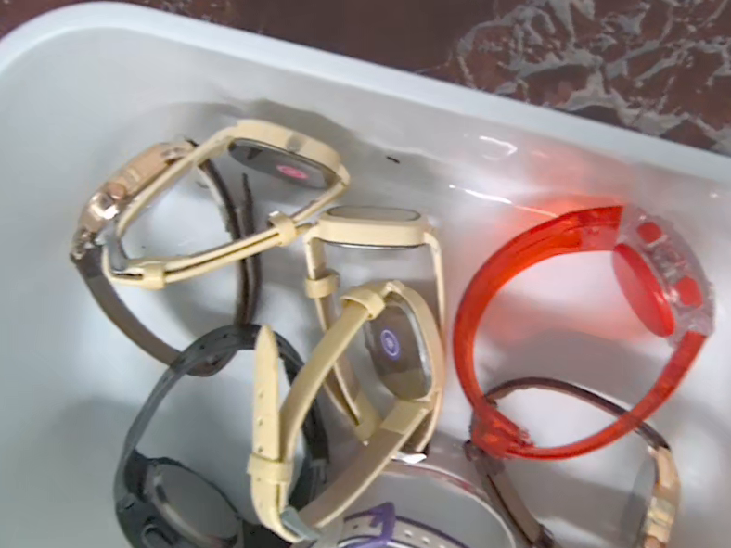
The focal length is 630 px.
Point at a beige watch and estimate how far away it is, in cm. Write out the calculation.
Pixel: (381, 307)
Opposite edges: (255, 406), (428, 416)
Span in pixels = sqrt((428 - 255)^2 + (416 - 406)^2) = 173 px
Physical span: about 5.3 cm
Distance from the camera = focal length * physical span / span in pixels = 630 * 5.3 / 173 = 19.3 cm
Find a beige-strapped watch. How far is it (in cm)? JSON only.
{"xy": [356, 226], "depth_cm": 17.9}
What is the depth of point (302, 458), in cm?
19.5
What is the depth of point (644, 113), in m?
0.20
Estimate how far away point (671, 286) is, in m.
0.17
